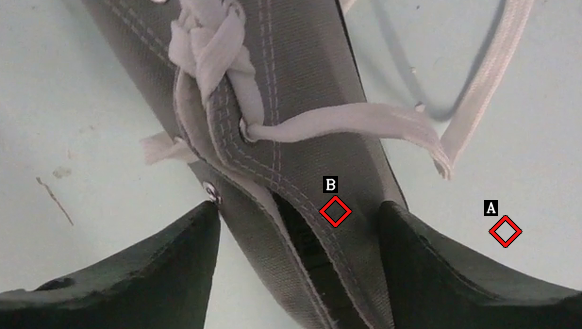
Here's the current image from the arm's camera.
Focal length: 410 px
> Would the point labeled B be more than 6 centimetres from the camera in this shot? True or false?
true
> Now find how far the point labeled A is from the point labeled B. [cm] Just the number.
11.5
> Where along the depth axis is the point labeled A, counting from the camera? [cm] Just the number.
19.7
